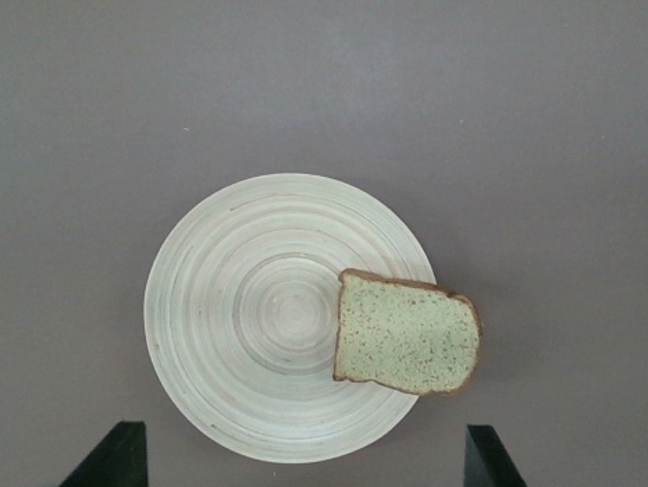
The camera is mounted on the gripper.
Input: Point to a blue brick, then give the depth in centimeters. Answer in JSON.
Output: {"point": null, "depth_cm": null}
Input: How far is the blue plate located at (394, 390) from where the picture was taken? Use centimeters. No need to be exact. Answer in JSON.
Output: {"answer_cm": null}
Input: does the plate located at (241, 323) sit further than 100 centimetres away from the lens
Answer in JSON.
Output: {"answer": false}
